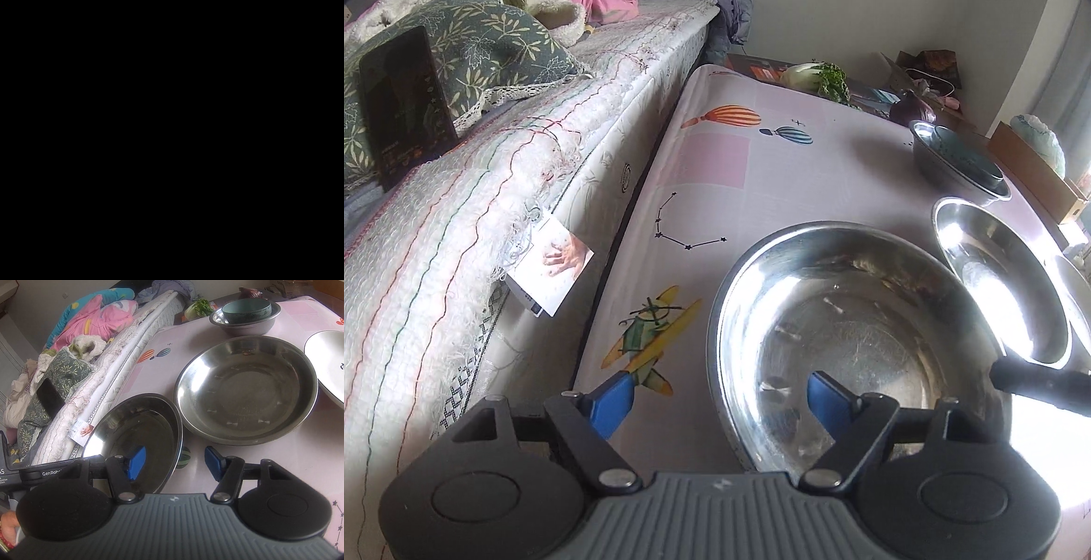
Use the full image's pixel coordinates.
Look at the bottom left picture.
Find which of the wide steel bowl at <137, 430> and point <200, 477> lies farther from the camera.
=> wide steel bowl at <137, 430>
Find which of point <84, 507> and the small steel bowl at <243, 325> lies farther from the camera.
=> small steel bowl at <243, 325>
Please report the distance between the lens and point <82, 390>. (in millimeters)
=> 390
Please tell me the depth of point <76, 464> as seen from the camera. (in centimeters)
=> 8.0
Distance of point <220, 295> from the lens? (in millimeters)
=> 1331
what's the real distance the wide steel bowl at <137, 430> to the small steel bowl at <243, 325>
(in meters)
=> 0.267
